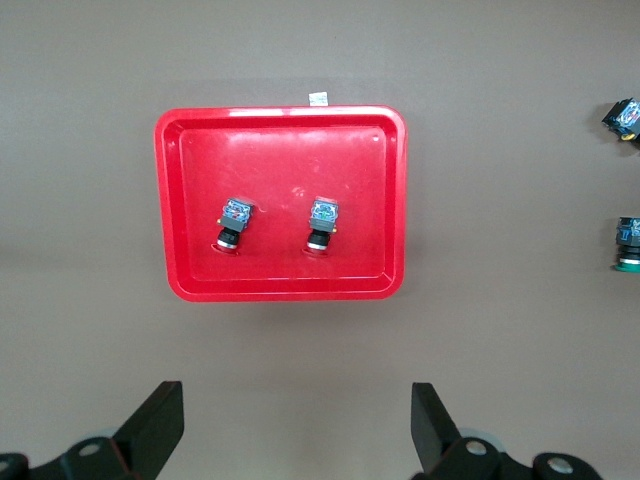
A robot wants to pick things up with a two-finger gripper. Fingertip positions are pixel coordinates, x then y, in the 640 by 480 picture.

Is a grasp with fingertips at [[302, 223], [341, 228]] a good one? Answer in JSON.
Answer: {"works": true}

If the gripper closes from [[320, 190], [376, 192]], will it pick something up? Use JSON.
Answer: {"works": false, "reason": "misses"}

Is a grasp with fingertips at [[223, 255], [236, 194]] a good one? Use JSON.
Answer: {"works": true}

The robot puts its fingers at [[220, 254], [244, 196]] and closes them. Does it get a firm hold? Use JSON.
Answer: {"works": true}

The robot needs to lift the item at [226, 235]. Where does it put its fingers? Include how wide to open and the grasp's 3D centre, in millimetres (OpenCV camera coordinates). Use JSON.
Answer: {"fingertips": [[214, 216], [251, 235]], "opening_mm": 59, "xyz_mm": [-127, -26, 547]}

